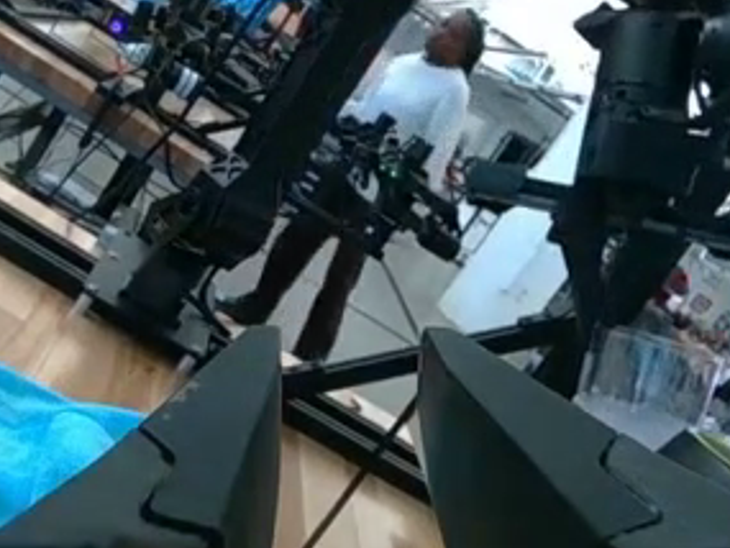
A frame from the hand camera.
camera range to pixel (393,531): 746 millimetres
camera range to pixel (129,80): 1945 millimetres
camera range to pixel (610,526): 61 millimetres
